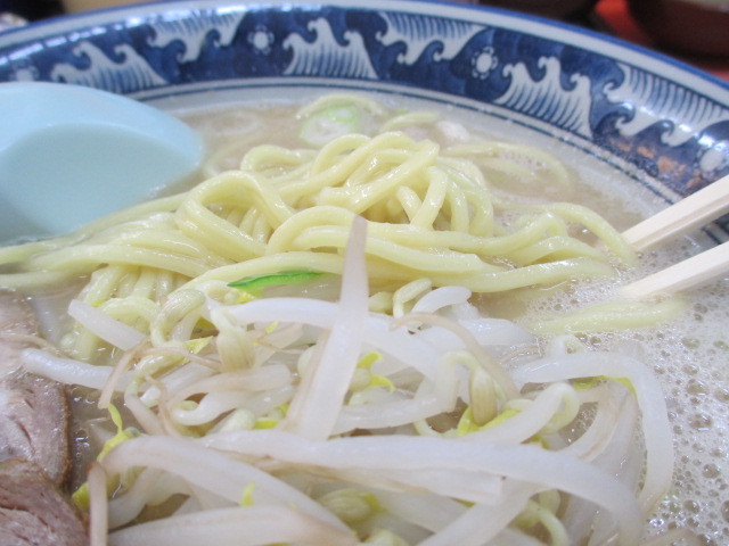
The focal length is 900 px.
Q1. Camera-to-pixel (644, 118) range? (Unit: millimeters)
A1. 263

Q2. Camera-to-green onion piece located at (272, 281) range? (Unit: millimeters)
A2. 204

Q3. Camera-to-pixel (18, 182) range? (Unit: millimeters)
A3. 236

